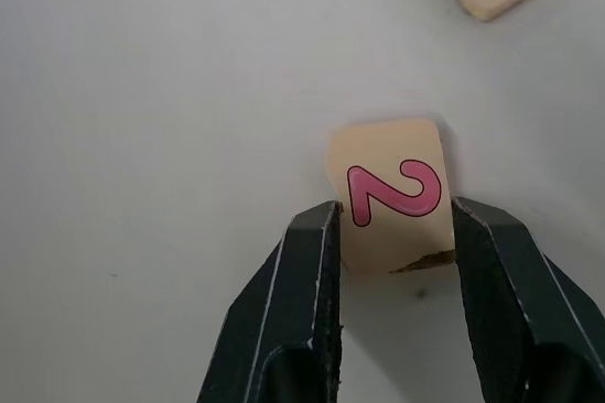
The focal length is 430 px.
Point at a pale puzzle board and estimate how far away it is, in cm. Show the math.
Location: (386, 166)
Edge pixels: (379, 123), (401, 270)
Apparent size = √((401 - 379)² + (270 - 123)²) = 149 px
Actual size ≈ 3.6 cm
Depth = focal length · actual size / apparent size = 430 · 3.6 / 149 = 10.4 cm
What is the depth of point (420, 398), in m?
0.09
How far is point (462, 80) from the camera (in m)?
0.12
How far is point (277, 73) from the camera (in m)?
0.12
